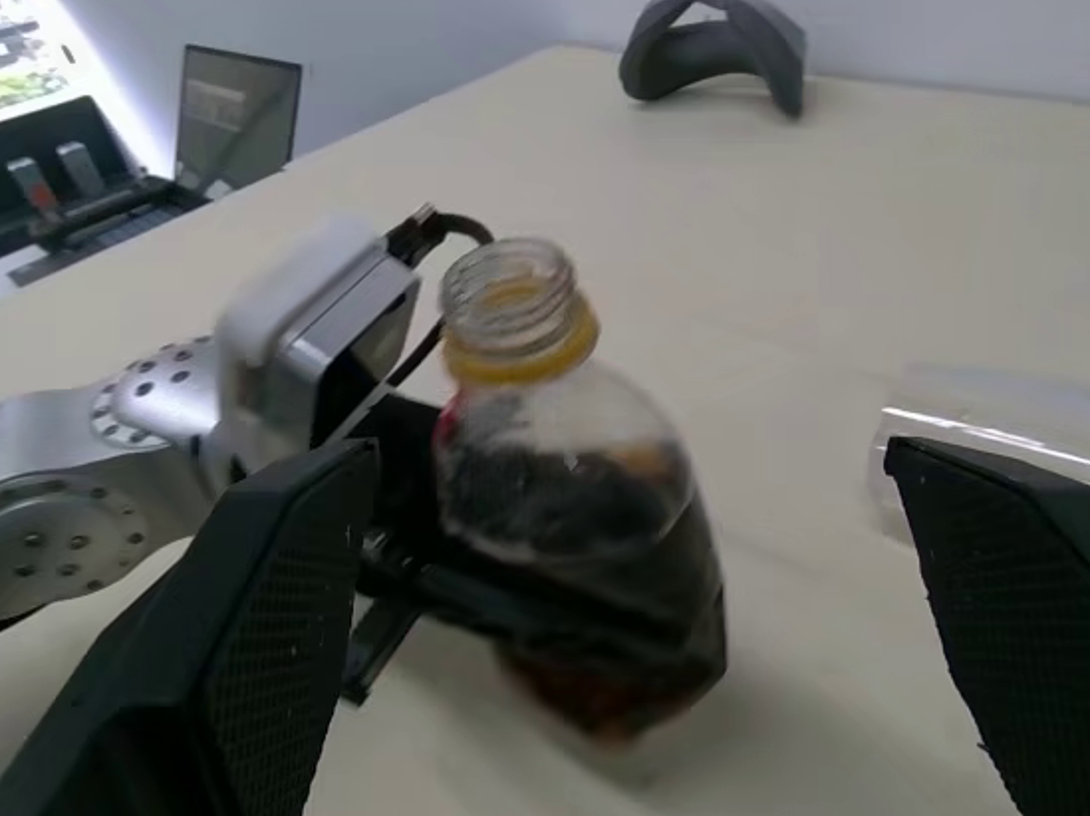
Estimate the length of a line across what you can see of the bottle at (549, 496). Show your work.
Physical size ≈ 5.2 cm
Endpoints: (457, 535), (679, 443)
Size in pixels = √((679 − 457)² + (535 − 443)²) = 240 px
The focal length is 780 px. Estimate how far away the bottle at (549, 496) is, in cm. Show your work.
Depth = focal length × physical size ÷ size in pixels = 780 × 5.2 ÷ 240 = 16.9 cm
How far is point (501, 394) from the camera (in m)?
0.152
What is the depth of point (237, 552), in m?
0.068
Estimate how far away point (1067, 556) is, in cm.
6.9
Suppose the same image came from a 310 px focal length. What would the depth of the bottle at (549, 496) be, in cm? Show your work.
Depth = focal length × physical size ÷ size in pixels = 310 × 5.2 ÷ 240 = 6.7 cm
